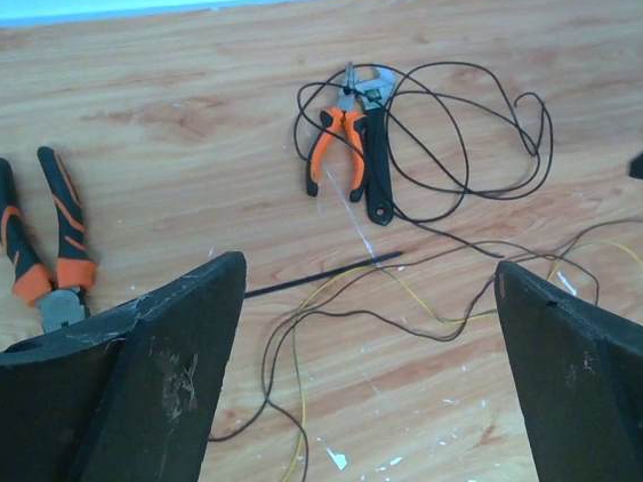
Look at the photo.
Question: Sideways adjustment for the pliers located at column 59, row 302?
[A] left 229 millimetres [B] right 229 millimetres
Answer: A

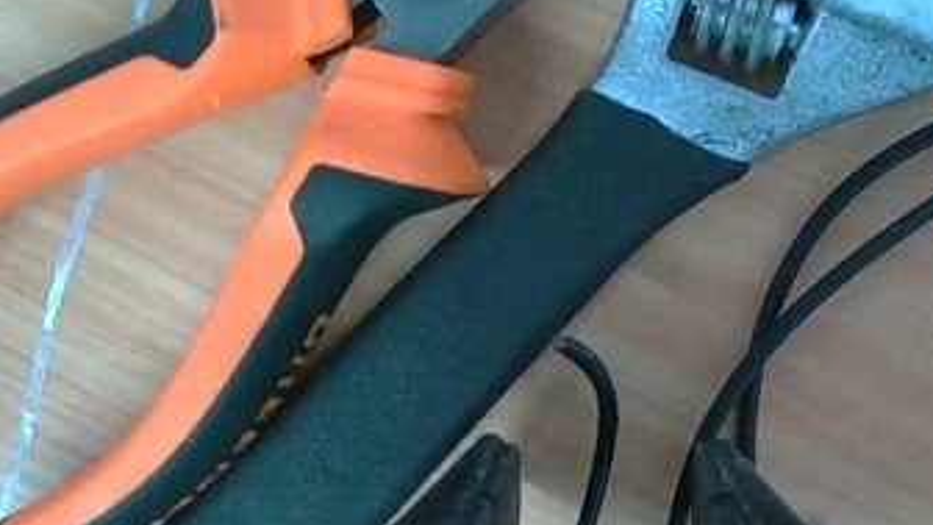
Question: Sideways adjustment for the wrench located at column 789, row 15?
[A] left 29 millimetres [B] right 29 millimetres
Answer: B

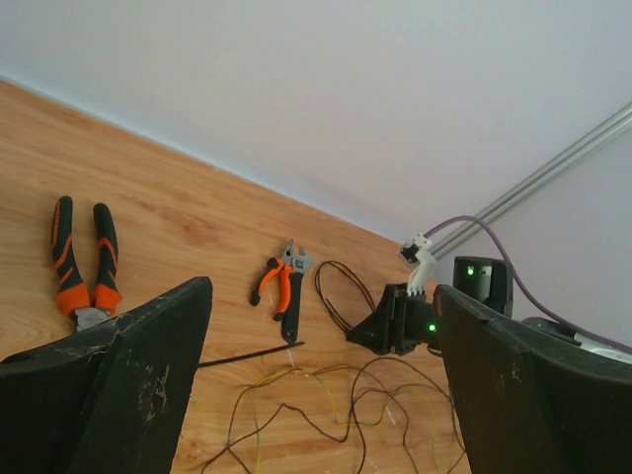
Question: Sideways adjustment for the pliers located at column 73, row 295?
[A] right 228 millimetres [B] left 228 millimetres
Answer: B

